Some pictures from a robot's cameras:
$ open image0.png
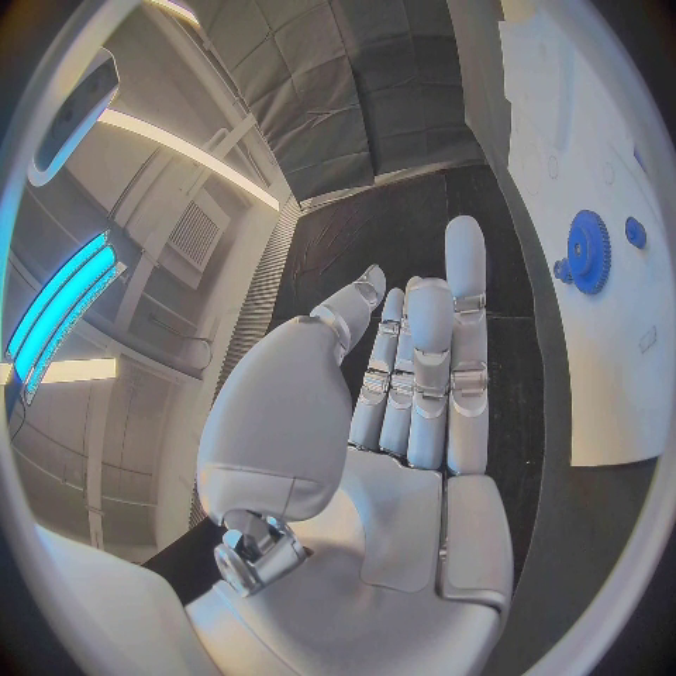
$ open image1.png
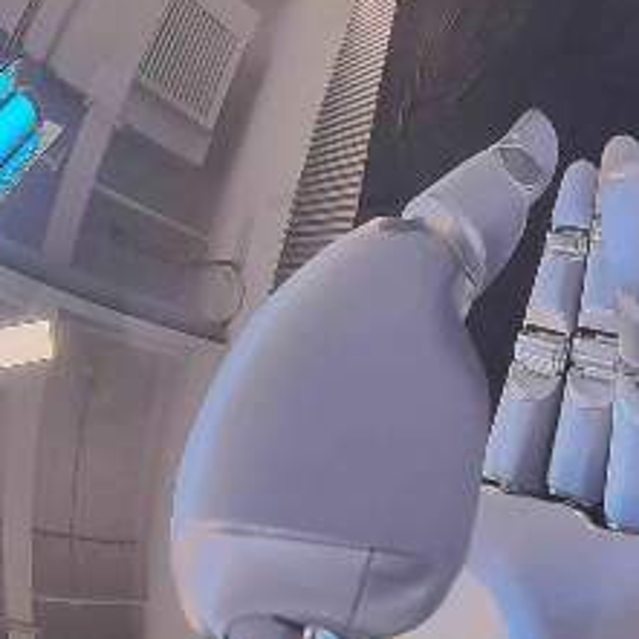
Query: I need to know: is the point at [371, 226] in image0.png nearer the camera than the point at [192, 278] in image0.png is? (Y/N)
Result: Y
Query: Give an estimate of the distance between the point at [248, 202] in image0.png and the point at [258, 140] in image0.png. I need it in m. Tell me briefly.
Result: About 0.81 m apart.
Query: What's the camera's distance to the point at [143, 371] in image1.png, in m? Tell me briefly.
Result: 1.82 m.
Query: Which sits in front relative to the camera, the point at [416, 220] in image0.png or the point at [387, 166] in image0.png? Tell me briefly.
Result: That would be the point at [416, 220] in image0.png.
